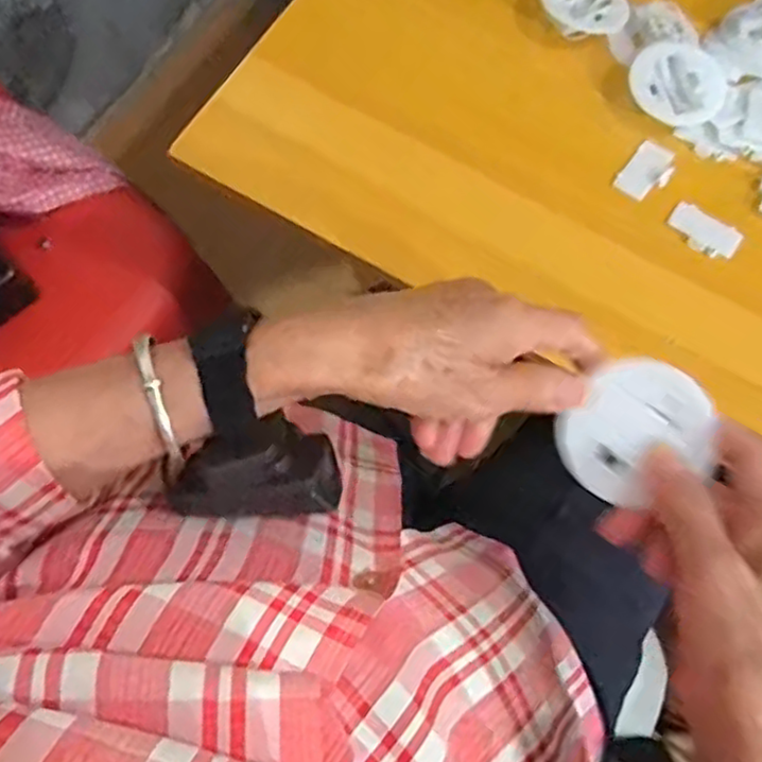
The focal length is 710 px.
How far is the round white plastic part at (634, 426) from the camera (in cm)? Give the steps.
Edge pixels: (553, 424), (719, 424)
Physical size ≈ 7.8 cm
Size in pixels = 719 - 553 = 166 px
Depth = focal length · physical size / size in pixels = 710 · 7.8 / 166 = 33.4 cm
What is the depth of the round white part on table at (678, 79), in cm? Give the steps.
Edge pixels: (628, 84), (728, 84)
Physical size ≈ 7.1 cm
Size in pixels = 728 - 628 = 100 px
Depth = focal length · physical size / size in pixels = 710 · 7.1 / 100 = 50.4 cm
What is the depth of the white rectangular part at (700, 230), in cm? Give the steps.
Edge pixels: (670, 214), (736, 252)
Physical size ≈ 5.1 cm
Size in pixels = √((736 - 670)² + (252 - 214)²) = 76 px
Depth = focal length · physical size / size in pixels = 710 · 5.1 / 76 = 47.6 cm
